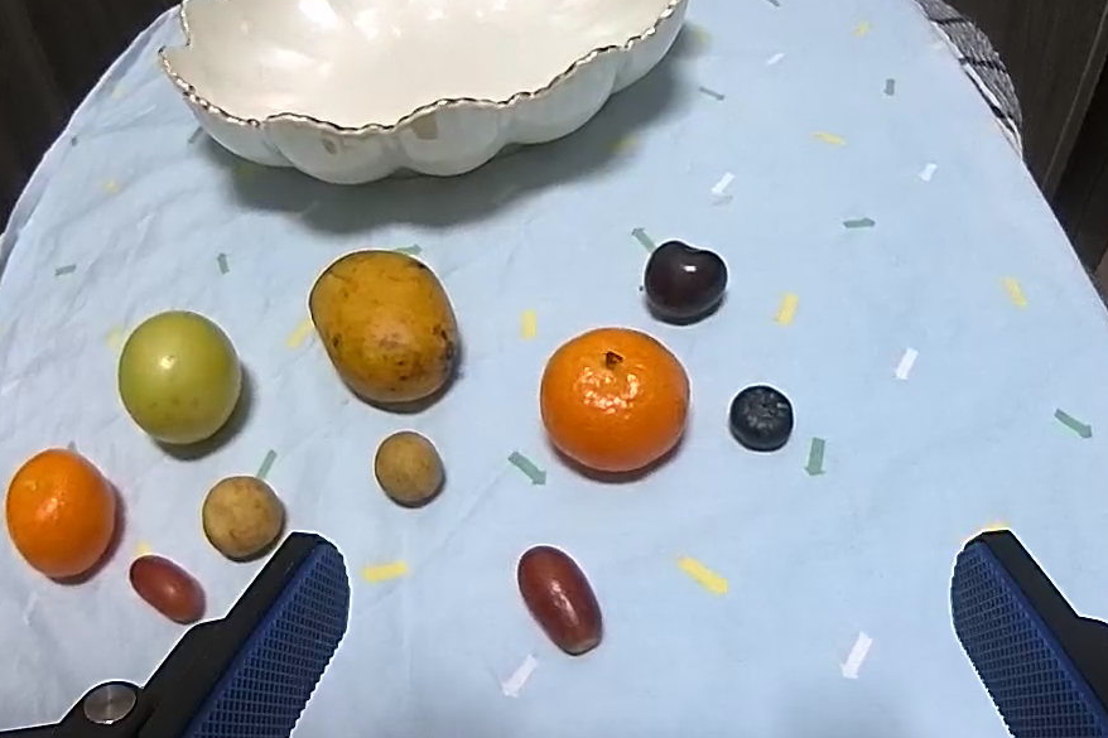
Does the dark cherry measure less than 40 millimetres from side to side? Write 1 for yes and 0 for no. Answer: 1
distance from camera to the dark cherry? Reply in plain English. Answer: 278 millimetres.
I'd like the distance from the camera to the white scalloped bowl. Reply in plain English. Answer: About 426 millimetres.
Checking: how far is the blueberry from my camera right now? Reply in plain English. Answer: Depth: 249 millimetres.
